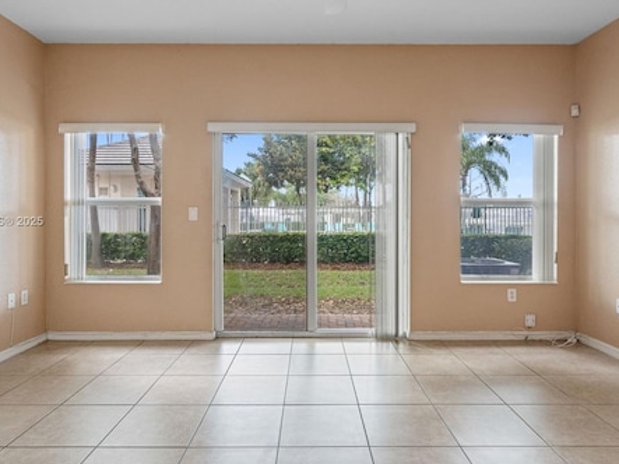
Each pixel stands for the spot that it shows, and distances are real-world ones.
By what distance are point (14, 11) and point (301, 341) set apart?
353 centimetres

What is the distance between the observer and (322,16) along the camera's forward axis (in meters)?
3.65

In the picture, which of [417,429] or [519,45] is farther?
[519,45]

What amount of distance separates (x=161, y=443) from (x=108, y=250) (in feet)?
8.15

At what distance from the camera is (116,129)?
167 inches

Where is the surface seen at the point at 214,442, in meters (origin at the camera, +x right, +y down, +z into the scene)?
(-0.48, 1.05, 2.39)

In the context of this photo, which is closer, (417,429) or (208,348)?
(417,429)

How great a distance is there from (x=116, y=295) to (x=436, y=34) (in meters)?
3.67

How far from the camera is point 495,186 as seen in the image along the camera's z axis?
4363mm

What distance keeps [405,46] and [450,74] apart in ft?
1.57

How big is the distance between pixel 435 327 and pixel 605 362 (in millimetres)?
1330

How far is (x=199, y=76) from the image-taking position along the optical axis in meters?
4.25

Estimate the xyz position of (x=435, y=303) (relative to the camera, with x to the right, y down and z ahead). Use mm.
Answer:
(1152, 656, 4322)

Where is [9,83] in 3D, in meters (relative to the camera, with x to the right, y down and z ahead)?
(-2.41, -1.20, 3.77)

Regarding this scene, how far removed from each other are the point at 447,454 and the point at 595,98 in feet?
10.9

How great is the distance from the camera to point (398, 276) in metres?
4.31

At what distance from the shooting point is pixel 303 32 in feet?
13.1

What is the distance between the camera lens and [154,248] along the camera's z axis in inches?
172

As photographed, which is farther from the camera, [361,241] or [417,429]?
[361,241]

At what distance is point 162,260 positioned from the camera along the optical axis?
431 cm

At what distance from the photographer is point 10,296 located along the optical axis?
3.82m
